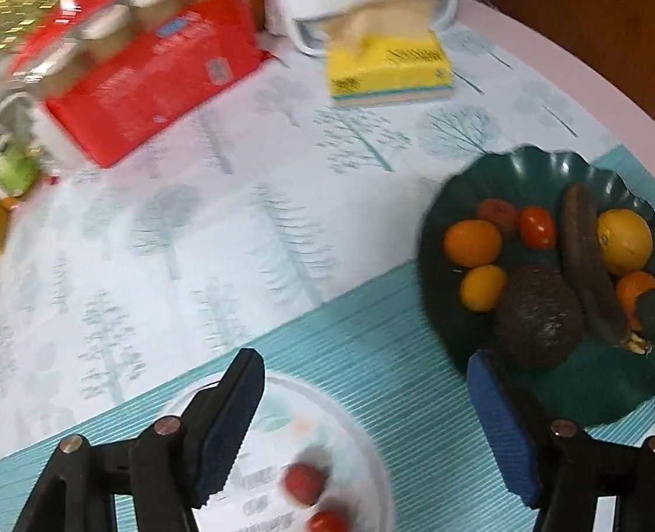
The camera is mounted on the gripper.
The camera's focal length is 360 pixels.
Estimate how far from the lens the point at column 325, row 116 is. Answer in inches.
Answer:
14.9 inches
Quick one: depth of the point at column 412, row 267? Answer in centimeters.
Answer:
27.8 centimeters
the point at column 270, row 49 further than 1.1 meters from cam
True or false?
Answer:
False
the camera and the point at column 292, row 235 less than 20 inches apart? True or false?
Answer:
True
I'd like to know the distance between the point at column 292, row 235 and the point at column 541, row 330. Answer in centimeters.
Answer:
21.3 centimeters
